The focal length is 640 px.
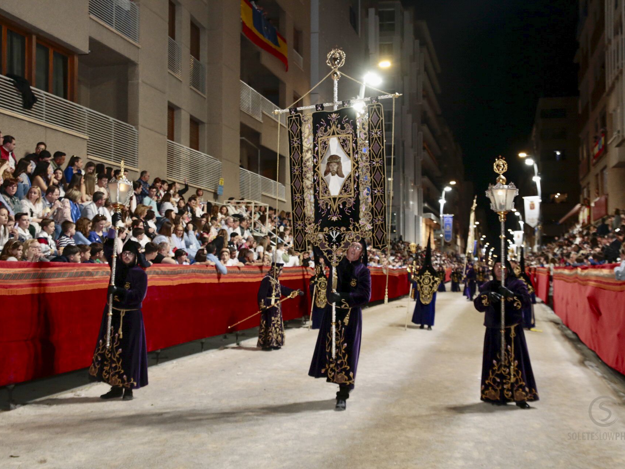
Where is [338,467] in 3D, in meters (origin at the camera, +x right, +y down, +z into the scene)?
(0.22, 1.96, 5.39)

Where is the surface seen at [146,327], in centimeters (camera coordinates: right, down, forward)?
(-275, 153, 1063)

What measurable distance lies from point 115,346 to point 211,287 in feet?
16.5

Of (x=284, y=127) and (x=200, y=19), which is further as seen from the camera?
(x=284, y=127)

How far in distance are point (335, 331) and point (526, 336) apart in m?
9.88

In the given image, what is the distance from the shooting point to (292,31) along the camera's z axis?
34479 mm

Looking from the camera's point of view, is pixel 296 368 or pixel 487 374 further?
pixel 296 368

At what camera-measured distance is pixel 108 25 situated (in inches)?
738

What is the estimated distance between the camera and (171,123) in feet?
76.7

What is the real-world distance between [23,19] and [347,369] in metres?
12.4

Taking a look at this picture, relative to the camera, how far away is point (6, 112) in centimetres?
1444

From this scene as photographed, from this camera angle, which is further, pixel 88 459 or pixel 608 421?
pixel 608 421

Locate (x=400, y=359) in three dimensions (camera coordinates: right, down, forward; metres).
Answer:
(1.65, 2.34, 12.02)

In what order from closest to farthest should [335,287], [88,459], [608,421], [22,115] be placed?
1. [88,459]
2. [608,421]
3. [335,287]
4. [22,115]

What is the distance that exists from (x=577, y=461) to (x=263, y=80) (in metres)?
31.0

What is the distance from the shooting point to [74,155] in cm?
1665

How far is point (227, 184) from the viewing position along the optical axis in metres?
26.4

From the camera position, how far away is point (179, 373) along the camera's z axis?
10.3m

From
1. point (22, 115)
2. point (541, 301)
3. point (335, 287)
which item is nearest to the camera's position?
point (335, 287)

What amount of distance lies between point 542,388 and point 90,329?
6516mm

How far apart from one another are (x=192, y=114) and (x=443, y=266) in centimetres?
1979

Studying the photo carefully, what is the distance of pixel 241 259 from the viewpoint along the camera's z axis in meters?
17.0

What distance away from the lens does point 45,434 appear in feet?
21.1
